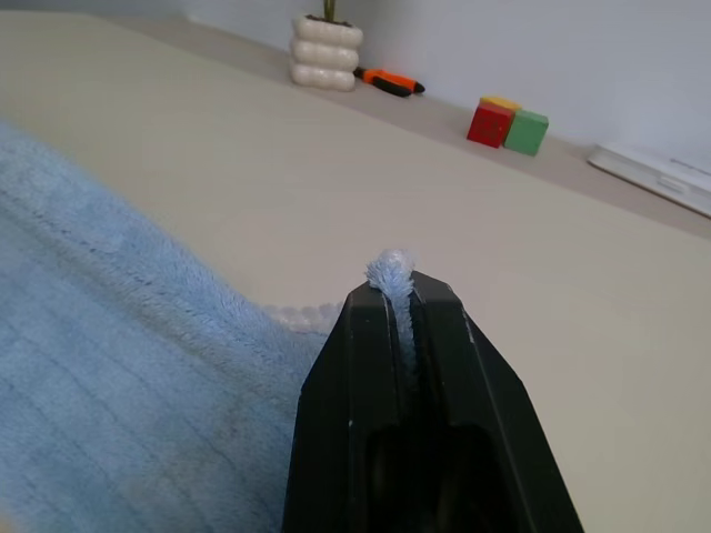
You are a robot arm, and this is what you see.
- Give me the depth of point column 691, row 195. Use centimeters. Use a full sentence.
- Point column 691, row 195 appears at a camera distance of 45.7 centimeters.
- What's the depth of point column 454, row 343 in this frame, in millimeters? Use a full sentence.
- The distance between the lens and point column 454, row 343 is 69 millimeters.
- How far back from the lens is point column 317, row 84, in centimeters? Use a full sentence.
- In this image, the depth of point column 317, row 84 is roughly 59.1 centimeters.
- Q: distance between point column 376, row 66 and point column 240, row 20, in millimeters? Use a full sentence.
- The Euclidean distance from point column 376, row 66 to point column 240, row 20 measures 286 millimeters.
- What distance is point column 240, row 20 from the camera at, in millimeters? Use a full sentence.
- Point column 240, row 20 sits 792 millimeters from the camera.
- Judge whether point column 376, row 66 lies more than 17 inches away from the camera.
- Yes
